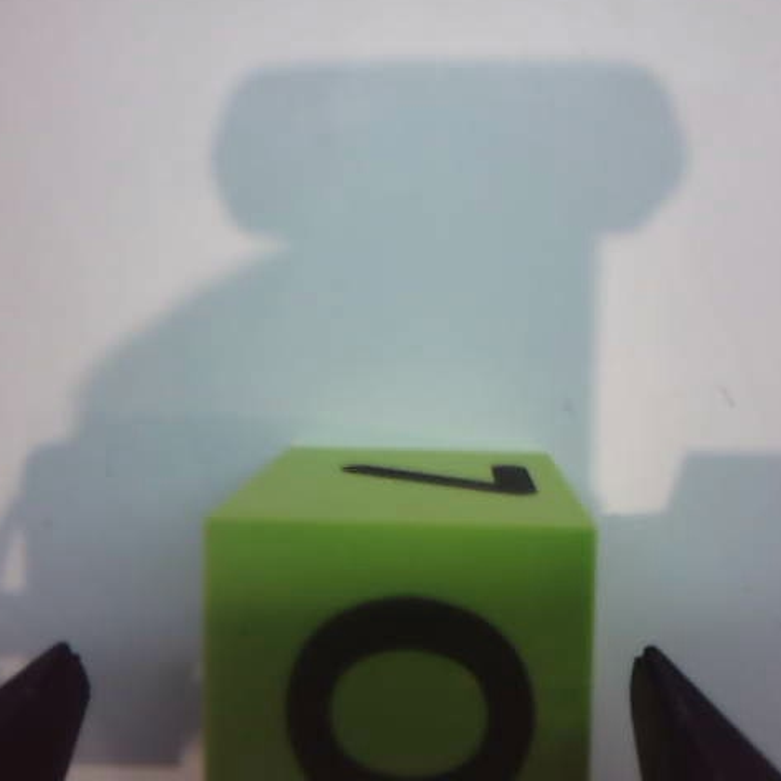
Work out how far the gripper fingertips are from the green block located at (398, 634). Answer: 0.7 centimetres
